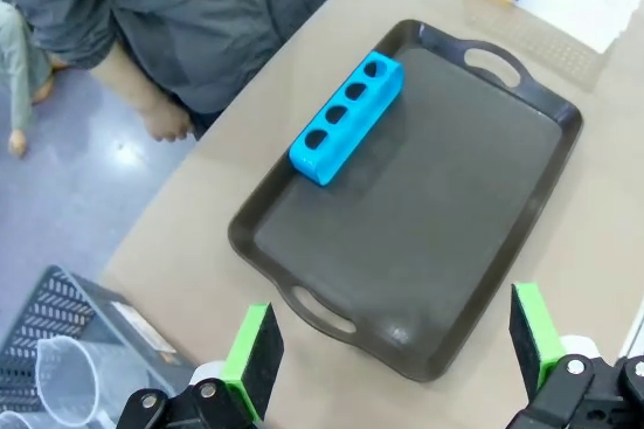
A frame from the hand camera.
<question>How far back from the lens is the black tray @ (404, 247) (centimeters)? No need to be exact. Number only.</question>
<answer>47</answer>
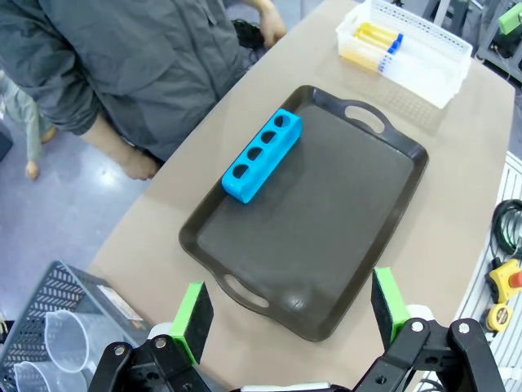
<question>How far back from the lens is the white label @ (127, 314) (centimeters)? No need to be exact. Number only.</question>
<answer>40</answer>
